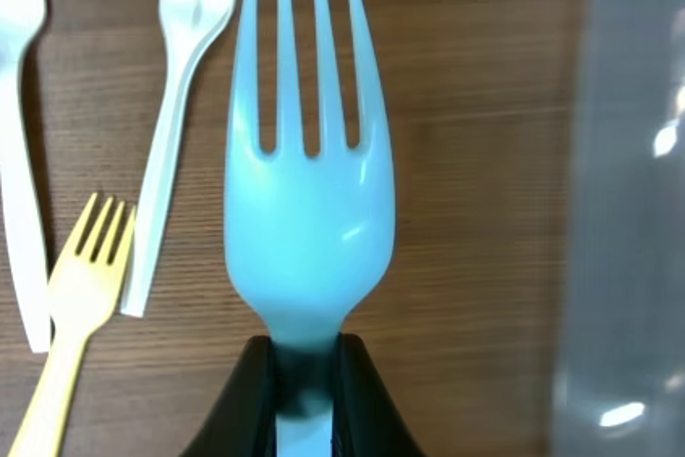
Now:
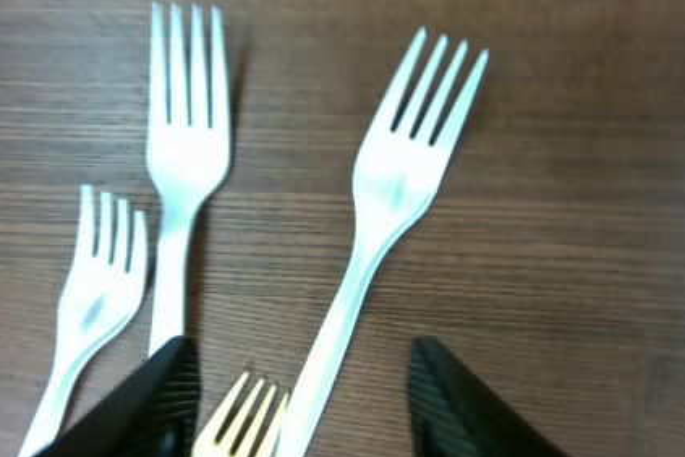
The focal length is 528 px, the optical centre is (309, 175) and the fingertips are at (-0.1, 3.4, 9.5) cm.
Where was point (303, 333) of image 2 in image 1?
[140, 152]
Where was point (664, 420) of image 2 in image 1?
[425, 173]
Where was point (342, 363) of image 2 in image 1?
[176, 172]
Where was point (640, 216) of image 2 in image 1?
[395, 16]
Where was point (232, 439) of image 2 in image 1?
[91, 250]
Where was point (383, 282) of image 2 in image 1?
[199, 98]
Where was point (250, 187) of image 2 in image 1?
[70, 30]
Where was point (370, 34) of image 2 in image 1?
out of view
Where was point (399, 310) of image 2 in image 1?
[216, 120]
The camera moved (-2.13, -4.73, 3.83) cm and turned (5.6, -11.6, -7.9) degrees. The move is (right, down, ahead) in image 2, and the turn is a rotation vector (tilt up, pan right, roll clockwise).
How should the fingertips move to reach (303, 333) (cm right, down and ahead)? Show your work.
In image 1: (140, 152)
Lens distortion: small
With the camera's turn undone = (140, 152) rotated by (-5.6, 11.6, 7.9) degrees = (253, 189)
Parallax in y = 189 − 333 = -144 px
Pixels from centre = 189 − 175 = 14 px
Depth = (focal length × move down − pixels from centre × move ahead) / parallax = (528 × (-4.73) − 14 × 3.83) / (-144) = (-2497.44 − 53.62) / (-144) = -2551.06 / (-144) = 17.7 cm
Right of the camera = (x − centre x) × depth / focal length = (303 − 309) × 17.7 / 528 = -0.2 cm
Down from the camera = (y − centre y) × depth / focal length = (333 − 175) × 17.7 / 528 = 5.3 cm
From the fingertips = (right, down, depth) − fingertips = (-0.2, 5.3, 17.7) − (-0.1, 3.4, 9.5) = (-0.1, 1.9, 8.2) cm
Between the fingers? no
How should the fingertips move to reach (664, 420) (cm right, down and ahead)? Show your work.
In image 1: (425, 173)
Lens distortion: small
With the camera's turn undone = (425, 173) rotated by (-5.6, 11.6, 7.9) degrees = (540, 251)
Parallax in y = 251 − 420 = -169 px
Pixels from centre = 251 − 175 = 76 px
Depth = (focal length × move down − pixels from centre × move ahead) / parallax = (528 × (-4.73) − 76 × 3.83) / (-169) = (-2497.44 − 291.08) / (-169) = -2788.52 / (-169) = 16.5 cm
Right of the camera ≈ 11.3 cm
Down from the camera ≈ 7.8 cm
From the fingertips = (right, down, depth) − fingertips = (11.3, 7.8, 16.5) − (-0.1, 3.4, 9.5) = (11.4, 4.4, 7.0) cm
Between the fingers? no
